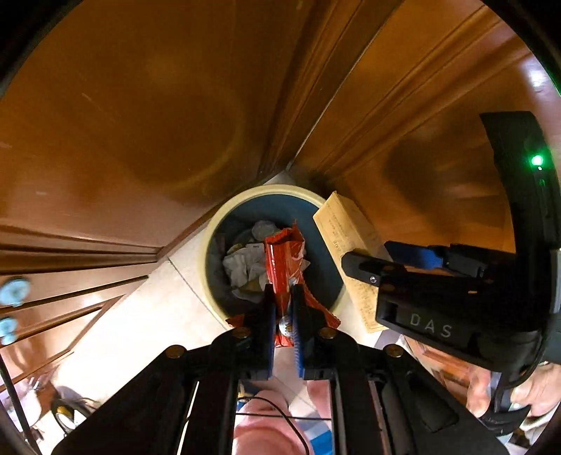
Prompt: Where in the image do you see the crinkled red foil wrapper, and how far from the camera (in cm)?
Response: [284, 261], 12 centimeters

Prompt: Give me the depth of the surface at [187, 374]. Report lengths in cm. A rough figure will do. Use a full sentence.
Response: The surface at [187, 374] is at a depth of 6 centimeters.

